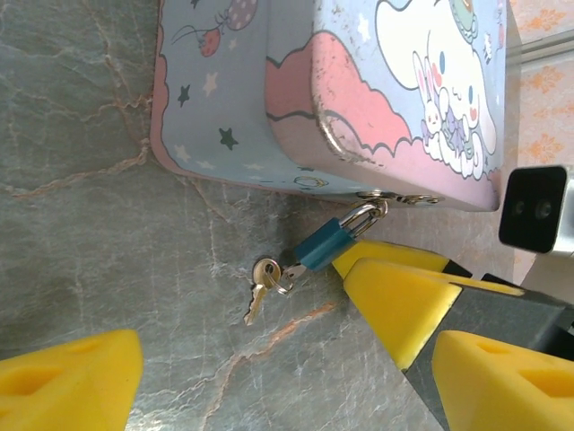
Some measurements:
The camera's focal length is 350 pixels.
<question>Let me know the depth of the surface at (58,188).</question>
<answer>roughly 102 millimeters</answer>
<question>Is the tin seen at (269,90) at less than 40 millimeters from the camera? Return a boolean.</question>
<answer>false</answer>
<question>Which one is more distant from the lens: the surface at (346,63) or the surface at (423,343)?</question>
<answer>the surface at (423,343)</answer>
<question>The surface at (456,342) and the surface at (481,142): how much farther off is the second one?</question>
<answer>roughly 76 millimeters</answer>
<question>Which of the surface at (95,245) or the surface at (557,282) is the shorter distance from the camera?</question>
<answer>the surface at (95,245)</answer>
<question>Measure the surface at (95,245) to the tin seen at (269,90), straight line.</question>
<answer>roughly 74 millimeters</answer>
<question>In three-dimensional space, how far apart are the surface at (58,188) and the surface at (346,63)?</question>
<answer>roughly 87 millimeters</answer>
